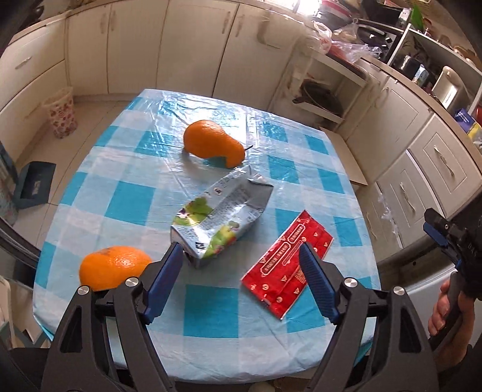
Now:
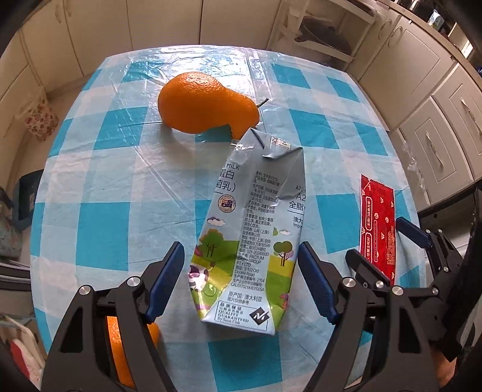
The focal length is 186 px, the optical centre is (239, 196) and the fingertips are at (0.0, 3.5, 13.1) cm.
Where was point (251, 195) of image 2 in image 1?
[231, 194]
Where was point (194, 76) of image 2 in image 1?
[209, 123]
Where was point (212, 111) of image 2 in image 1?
[216, 147]
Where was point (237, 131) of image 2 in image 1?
[230, 163]
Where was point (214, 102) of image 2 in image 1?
[218, 142]
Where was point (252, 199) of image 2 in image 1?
[231, 196]
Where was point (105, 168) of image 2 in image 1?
[140, 165]
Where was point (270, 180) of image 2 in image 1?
[246, 192]
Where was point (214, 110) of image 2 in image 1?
[217, 147]
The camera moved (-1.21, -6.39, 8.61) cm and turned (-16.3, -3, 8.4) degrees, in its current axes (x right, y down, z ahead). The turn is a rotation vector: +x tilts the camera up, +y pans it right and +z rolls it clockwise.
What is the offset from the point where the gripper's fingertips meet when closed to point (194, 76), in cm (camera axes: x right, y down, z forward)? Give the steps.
In image 1: (209, 123)
Lens distortion: too large to triangulate
Estimated depth ≈ 14.1 cm
Right of the camera ≈ -4.2 cm
Down from the camera ≈ -10.9 cm
Offset = (right, down, depth) - fingertips = (-4.2, -10.9, 14.1) - (0.0, 3.5, 13.1) = (-4.2, -14.4, 1.0) cm
If I closed now, would that point be between the fingertips? no
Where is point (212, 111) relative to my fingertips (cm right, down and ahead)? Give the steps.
In image 1: (216, 147)
Lens distortion: too large to triangulate
Estimated depth ≈ 14.5 cm
Right of the camera ≈ -2.3 cm
Down from the camera ≈ -7.2 cm
Offset = (right, down, depth) - fingertips = (-2.3, -7.2, 14.5) - (0.0, 3.5, 13.1) = (-2.3, -10.7, 1.4) cm
If I closed now, would that point be between the fingertips? no
